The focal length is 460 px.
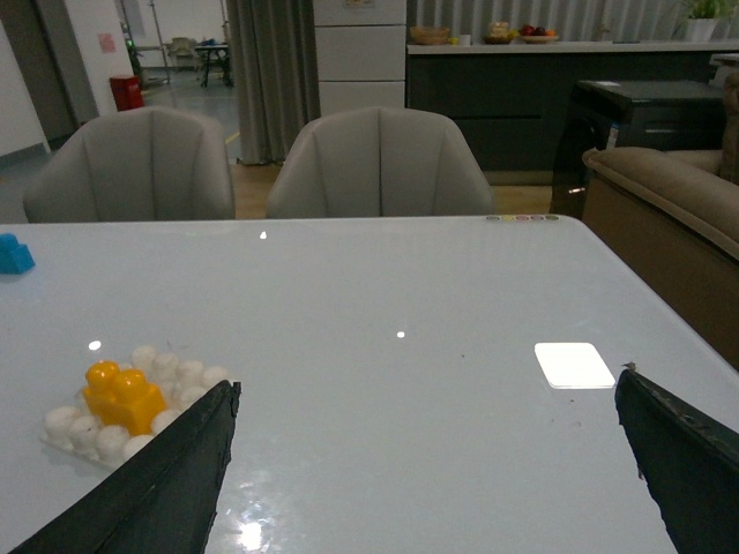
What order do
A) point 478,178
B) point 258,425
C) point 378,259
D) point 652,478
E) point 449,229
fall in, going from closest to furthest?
point 652,478 < point 258,425 < point 378,259 < point 449,229 < point 478,178

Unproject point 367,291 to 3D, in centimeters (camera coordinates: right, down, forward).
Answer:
(-0.3, 1.3, 66.6)

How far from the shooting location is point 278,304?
25.12 inches

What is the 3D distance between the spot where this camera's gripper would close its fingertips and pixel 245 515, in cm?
32.2

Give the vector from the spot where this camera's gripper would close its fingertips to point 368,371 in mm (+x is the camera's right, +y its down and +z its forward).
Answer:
(-9, 76, 410)

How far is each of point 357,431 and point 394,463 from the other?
0.050 metres

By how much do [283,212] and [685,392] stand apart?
2.395 feet

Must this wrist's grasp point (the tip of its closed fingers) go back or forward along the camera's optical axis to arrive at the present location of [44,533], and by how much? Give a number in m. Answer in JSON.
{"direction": "back", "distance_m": 0.039}

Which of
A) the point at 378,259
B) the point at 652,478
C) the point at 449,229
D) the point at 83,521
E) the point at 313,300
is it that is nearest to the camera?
the point at 83,521

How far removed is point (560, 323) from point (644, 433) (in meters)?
0.534

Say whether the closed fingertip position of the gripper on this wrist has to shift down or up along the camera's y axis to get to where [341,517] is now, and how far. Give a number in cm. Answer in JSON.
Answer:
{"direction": "down", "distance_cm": 16.1}

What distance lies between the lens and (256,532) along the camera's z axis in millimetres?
346

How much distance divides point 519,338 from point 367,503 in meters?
0.286

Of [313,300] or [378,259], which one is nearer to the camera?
[313,300]

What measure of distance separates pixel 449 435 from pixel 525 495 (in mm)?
83

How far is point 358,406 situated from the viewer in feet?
1.516

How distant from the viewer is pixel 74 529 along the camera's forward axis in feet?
0.203

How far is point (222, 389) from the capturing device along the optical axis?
3.72 inches

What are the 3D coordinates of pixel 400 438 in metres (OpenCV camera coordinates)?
(0.028, 0.145, 0.427)

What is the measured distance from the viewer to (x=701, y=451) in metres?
0.076

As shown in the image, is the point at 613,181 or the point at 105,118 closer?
the point at 105,118

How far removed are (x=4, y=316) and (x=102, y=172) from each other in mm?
500

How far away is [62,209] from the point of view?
0.990 m

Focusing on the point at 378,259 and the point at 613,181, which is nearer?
the point at 378,259

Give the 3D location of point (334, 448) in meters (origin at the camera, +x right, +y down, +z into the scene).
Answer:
(-0.032, 0.151, 0.417)

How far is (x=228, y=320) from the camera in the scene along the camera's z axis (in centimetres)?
60.5

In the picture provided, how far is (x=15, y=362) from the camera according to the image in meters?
0.532
